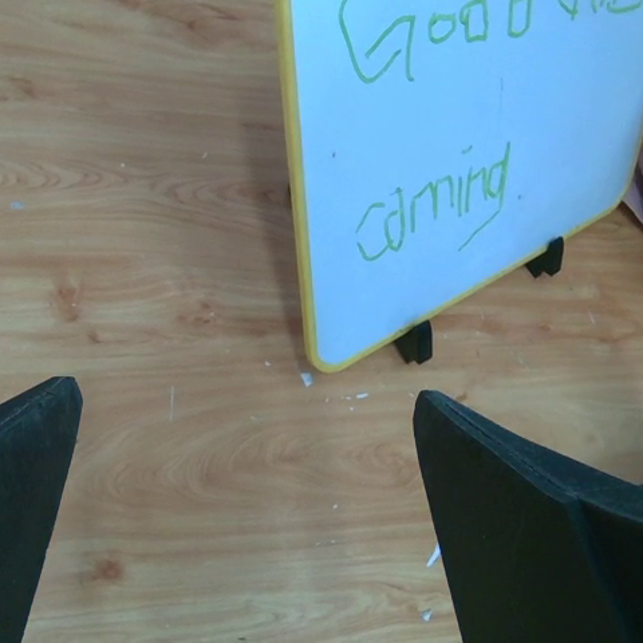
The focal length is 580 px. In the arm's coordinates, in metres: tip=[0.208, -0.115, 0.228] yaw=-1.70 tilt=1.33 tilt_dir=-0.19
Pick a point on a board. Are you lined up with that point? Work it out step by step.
Board: at (468, 106)
Going straight down, the gripper lands at: (162, 513)
Error right in the picture: about 0.146 m
Error up in the picture: about 0.216 m
Picture right, in the arm's axes = (cos(yaw), sin(yaw)) = (cos(-1.70), sin(-1.70)) = (-0.129, -0.992)
Picture up, in the arm's axes = (-sin(yaw), cos(yaw)) = (0.992, -0.129)
Move = error right * picture right + error up * picture up = 0.146 * (-0.129, -0.992) + 0.216 * (0.992, -0.129) = (0.195, -0.173) m
Goal = tip + move = (0.208, -0.115) + (0.195, -0.173) = (0.403, -0.288) m
Length of the move = sqrt(0.195^2 + (-0.173)^2) = 0.261 m
Lined up (within 0.02 m)? 0.261 >= 0.02, so no
